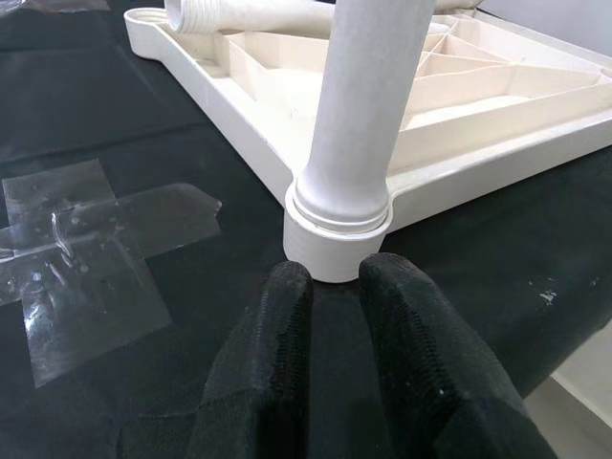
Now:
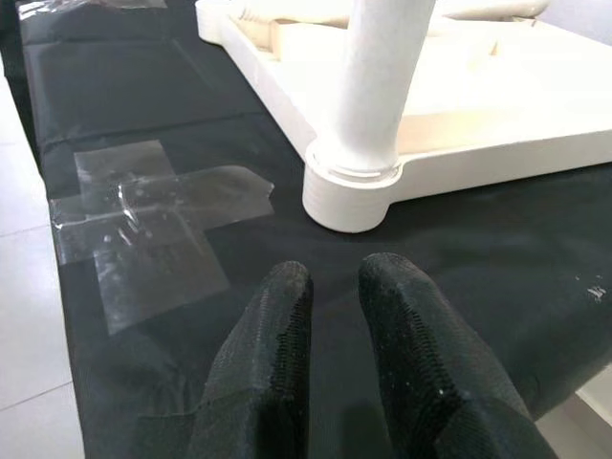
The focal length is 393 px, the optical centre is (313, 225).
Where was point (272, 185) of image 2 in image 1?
[219, 203]
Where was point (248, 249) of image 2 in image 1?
[193, 276]
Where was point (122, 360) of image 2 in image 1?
[50, 416]
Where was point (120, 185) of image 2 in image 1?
[53, 214]
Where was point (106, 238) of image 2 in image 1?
[36, 276]
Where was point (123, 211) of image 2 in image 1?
[56, 244]
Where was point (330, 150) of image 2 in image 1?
moved
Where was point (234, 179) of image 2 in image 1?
[179, 198]
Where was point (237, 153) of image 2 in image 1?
[183, 169]
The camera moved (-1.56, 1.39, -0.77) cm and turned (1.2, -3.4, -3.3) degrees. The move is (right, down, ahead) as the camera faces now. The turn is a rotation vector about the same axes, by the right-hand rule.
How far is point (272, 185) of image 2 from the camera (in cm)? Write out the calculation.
In image 1: (219, 203)
Lens distortion: small
With the camera's turn undone = (219, 203) rotated by (-1.2, 3.4, 3.3) degrees = (245, 207)
Shift in x = 245 - 272 = -27 px
Pixels from centre = 245 - 313 = -68 px
Depth = (focal length * move right - pixels from centre * move ahead) / shift = (393 * (-1.56) - (-68) * (-0.77)) / (-27) = (-613.08 - 52.36) / (-27) = -665.44 / (-27) = 24.6 cm
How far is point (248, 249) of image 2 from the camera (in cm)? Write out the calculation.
In image 1: (193, 276)
Lens distortion: small
With the camera's turn undone = (193, 276) rotated by (-1.2, 3.4, 3.3) degrees = (215, 277)
Shift in x = 215 - 248 = -33 px
Pixels from centre = 215 - 313 = -98 px
Depth = (focal length * move right - pixels from centre * move ahead) / shift = (393 * (-1.56) - (-98) * (-0.77)) / (-33) = (-613.08 - 75.46) / (-33) = -688.54 / (-33) = 20.9 cm
